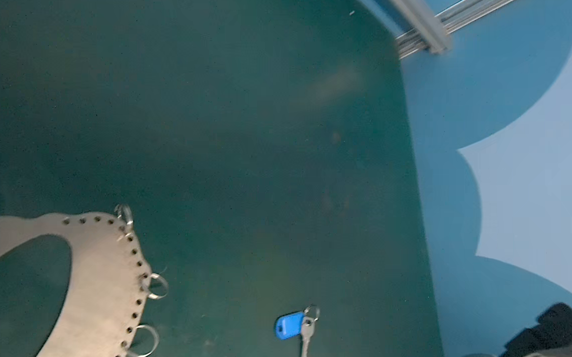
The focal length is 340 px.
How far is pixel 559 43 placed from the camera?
617 mm

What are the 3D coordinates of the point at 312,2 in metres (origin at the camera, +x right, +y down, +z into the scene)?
(0.041, -0.245, 0.538)

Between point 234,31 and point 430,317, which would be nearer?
point 234,31

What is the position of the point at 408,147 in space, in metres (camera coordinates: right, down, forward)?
(0.259, -0.056, 0.707)

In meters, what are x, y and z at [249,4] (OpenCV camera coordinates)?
(-0.043, -0.191, 0.428)

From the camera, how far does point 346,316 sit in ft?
1.423

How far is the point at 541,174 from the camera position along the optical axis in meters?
0.609

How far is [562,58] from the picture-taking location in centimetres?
61.1

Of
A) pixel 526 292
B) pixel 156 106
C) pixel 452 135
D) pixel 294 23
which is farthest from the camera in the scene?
pixel 452 135

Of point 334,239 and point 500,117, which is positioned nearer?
point 334,239

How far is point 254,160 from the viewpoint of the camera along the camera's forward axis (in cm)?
37.6

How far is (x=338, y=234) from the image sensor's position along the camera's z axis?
45.9 cm

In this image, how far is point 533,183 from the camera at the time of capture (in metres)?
0.615

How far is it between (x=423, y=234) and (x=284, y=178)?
1.332 feet

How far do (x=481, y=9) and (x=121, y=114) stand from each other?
2.366 feet

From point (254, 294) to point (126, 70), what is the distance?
22.1cm

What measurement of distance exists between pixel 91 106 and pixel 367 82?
0.478 metres

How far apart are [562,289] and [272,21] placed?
0.641 m

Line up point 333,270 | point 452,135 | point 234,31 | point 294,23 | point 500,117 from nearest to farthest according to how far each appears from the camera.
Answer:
point 234,31 < point 333,270 < point 294,23 < point 500,117 < point 452,135

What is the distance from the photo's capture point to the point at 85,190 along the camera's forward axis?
247mm

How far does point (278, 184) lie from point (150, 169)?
0.493ft

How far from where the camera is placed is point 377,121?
61.8 cm

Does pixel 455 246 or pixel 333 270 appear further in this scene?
pixel 455 246
